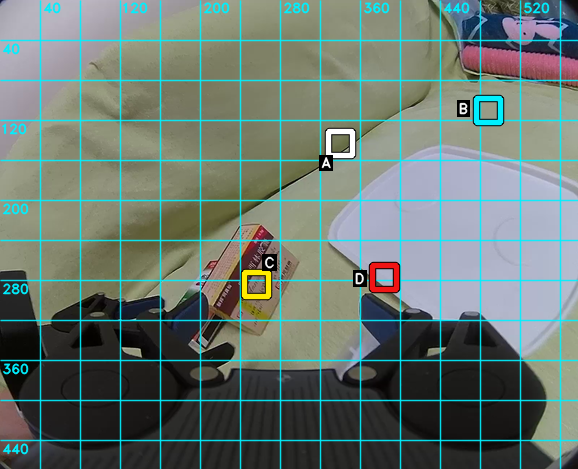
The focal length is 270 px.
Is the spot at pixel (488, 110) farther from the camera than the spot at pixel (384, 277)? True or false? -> true
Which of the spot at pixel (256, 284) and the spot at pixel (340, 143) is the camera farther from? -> the spot at pixel (340, 143)
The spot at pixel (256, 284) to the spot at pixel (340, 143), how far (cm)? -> 38cm
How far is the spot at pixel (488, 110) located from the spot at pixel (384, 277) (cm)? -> 44cm
